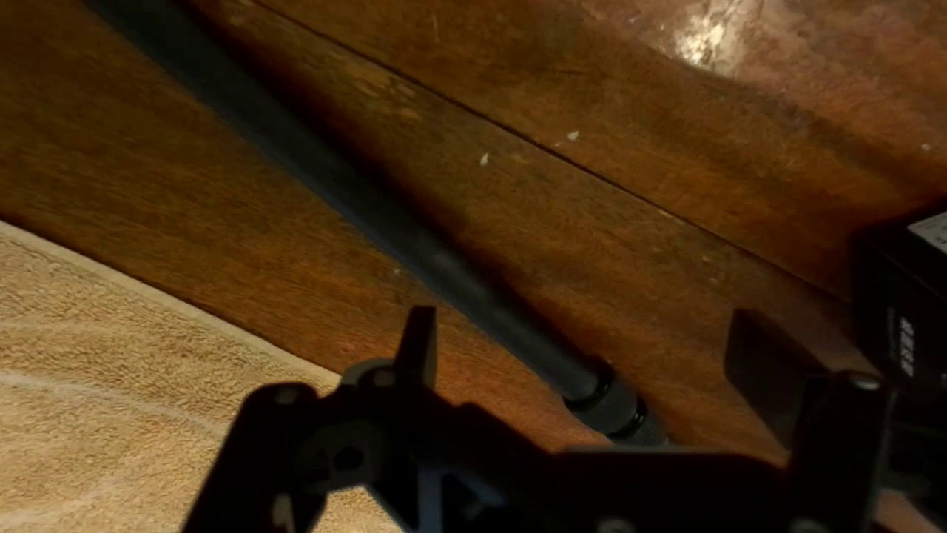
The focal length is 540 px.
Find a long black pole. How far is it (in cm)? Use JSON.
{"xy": [156, 24], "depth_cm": 18.8}
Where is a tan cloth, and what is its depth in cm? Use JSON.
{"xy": [129, 372], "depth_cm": 28.0}
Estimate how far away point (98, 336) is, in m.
0.27
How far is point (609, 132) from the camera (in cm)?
23.6
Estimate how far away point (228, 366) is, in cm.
28.6
